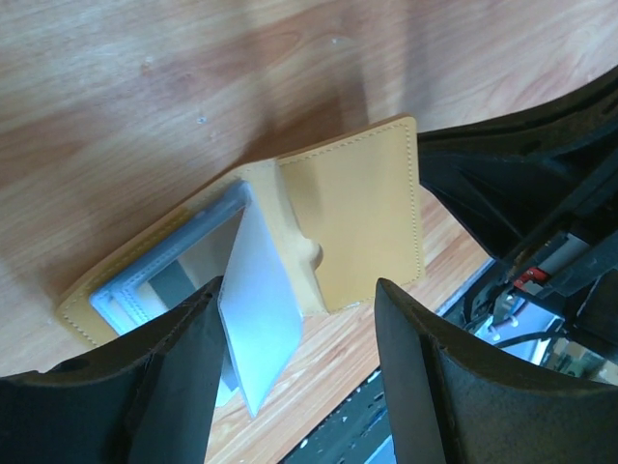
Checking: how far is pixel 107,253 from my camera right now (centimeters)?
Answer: 15
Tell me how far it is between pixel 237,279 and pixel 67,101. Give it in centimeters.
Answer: 7
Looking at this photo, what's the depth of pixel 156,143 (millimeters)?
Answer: 144
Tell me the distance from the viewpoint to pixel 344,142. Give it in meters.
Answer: 0.17
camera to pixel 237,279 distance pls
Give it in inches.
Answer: 6
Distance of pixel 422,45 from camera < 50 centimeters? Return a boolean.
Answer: true
